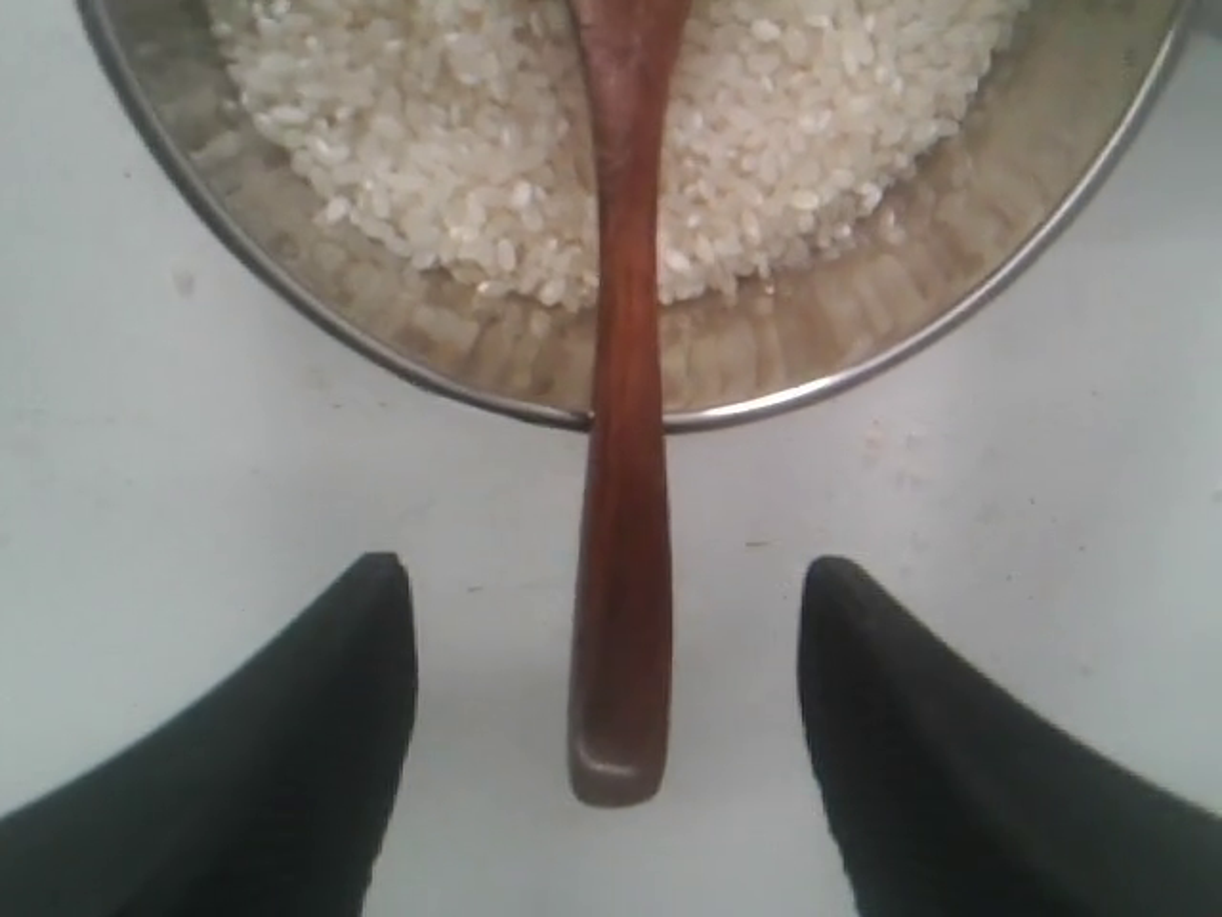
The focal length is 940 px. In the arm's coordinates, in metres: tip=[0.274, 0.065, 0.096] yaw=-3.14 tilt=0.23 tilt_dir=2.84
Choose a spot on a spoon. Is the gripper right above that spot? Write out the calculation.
Spoon: at (629, 480)
Spot straight below the gripper: (504, 378)
Gap right in the picture ≈ 0.008 m
Gap up in the picture ≈ 0.016 m (measured parallel to the ground, though from here the point appears below the landing spot)
Picture right, in the arm's axes = (cos(yaw), sin(yaw)) = (cos(-3.14), sin(-3.14)) = (-1.000, -0.002)
Picture up, in the arm's axes = (-sin(yaw), cos(yaw)) = (0.002, -1.000)
Move = gap right × picture right + gap up × picture up = 0.008 × (-1.000, -0.002) + 0.016 × (0.002, -1.000) = (-0.008, -0.016) m
Target = tip + move = (0.274, 0.065) + (-0.008, -0.016) = (0.266, 0.049) m
Distance to move = √((-0.008)² + (-0.016)²) = 0.018 m
Lined up (within 0.02 m)? 0.018 < 0.02, so yes
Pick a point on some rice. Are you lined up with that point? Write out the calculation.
Rice: at (422, 155)
Spot straight below the gripper: (504, 378)
Gap right in the picture ≈ -0.017 m
Gap up in the picture ≈ 0.055 m
Picture right, in the arm's axes = (cos(yaw), sin(yaw)) = (cos(-3.14), sin(-3.14)) = (-1.000, -0.002)
Picture up, in the arm's axes = (-sin(yaw), cos(yaw)) = (0.002, -1.000)
Move = gap right × picture right + gap up × picture up = -0.017 × (-1.000, -0.002) + 0.055 × (0.002, -1.000) = (0.017, -0.055) m
Target = tip + move = (0.274, 0.065) + (0.017, -0.055) = (0.291, 0.010) m
Distance to move = √(0.017² + (-0.055)²) = 0.058 m
Lined up (within 0.02 m)? 0.058 ≥ 0.02, so no
